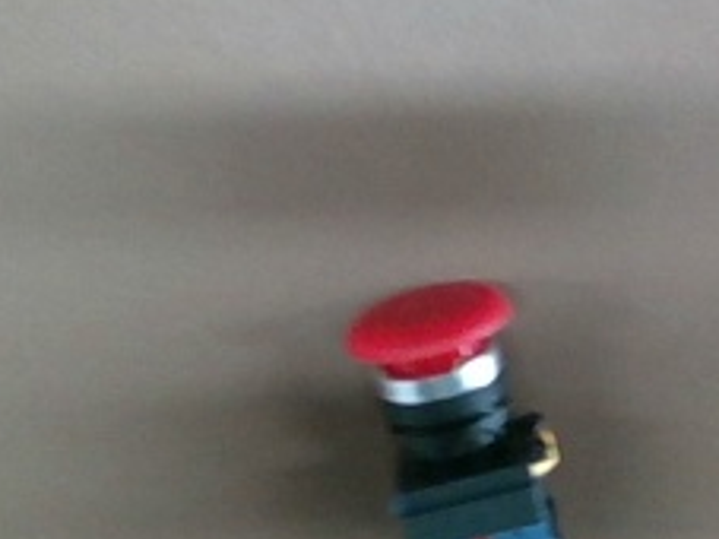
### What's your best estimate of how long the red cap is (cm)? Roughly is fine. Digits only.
4

